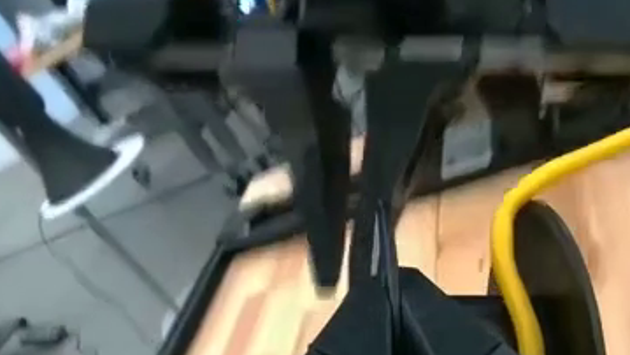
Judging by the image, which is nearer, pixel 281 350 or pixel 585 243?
pixel 585 243

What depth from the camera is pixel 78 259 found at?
3.31 m

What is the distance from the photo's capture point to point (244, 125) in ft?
9.49

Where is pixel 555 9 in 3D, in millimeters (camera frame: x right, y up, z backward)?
(64, 45, -151)

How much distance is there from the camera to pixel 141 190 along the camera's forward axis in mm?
3742

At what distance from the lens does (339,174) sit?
194 millimetres

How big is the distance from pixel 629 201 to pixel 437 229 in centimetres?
16.2

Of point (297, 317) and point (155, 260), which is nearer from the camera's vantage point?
point (297, 317)

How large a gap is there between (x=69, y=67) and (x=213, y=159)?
1401 millimetres

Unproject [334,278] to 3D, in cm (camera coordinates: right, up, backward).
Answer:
(0.7, -3.3, -18.5)

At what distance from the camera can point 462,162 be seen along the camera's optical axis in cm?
54.8

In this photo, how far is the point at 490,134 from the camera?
552 millimetres

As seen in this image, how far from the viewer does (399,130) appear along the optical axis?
173mm

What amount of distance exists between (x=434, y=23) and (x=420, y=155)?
4.3cm

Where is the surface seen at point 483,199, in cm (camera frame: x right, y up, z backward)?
(15.6, -2.1, -51.9)

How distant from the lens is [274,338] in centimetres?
52.1

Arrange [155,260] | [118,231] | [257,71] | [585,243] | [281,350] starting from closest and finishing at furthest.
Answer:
[257,71] < [585,243] < [281,350] < [155,260] < [118,231]

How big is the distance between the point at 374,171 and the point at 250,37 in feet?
0.19

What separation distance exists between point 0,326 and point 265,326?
2.72 metres

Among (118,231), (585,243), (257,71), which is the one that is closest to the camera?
(257,71)

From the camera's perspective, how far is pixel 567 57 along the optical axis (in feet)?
0.55

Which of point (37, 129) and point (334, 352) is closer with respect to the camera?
point (334, 352)

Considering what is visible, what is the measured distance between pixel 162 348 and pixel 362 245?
1.490 feet
